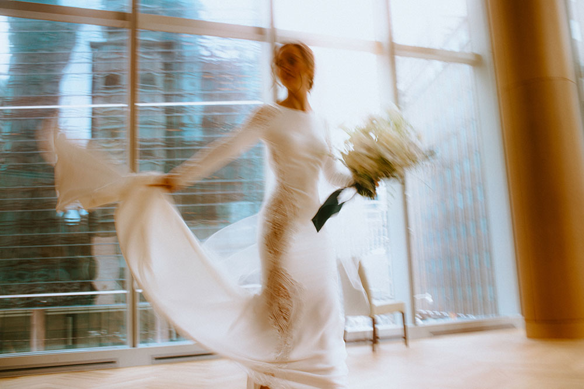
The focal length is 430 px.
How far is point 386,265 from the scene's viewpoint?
4879mm

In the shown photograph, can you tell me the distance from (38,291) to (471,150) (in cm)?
502

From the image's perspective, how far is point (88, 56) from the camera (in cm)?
414

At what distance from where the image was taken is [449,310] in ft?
16.6

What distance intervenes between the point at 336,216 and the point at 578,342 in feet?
8.76

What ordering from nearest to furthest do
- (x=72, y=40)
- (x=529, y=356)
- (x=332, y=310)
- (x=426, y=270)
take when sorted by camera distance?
(x=332, y=310) < (x=529, y=356) < (x=72, y=40) < (x=426, y=270)

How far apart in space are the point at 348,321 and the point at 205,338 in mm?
2930

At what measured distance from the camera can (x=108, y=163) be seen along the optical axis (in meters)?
1.85

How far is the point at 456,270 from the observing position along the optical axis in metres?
5.21

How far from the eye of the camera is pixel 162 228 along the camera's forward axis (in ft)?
6.10

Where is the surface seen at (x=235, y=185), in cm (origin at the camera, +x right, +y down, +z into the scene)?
(-57, -9, 435)

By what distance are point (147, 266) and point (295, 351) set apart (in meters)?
0.69

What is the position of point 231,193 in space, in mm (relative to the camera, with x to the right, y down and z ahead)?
(-605, -12, 4340)

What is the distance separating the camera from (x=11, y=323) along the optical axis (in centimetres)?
369

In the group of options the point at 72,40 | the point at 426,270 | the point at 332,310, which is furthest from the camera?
the point at 426,270

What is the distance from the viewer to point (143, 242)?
1.81m

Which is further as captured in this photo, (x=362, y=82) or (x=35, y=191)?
(x=362, y=82)

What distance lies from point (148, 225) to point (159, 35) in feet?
10.3

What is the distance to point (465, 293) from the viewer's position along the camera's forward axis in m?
5.21

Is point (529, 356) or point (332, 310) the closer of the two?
point (332, 310)

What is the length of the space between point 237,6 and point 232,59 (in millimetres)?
582

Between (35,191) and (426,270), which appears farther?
(426,270)

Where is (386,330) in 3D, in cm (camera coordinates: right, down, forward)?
(98, 142, 452)
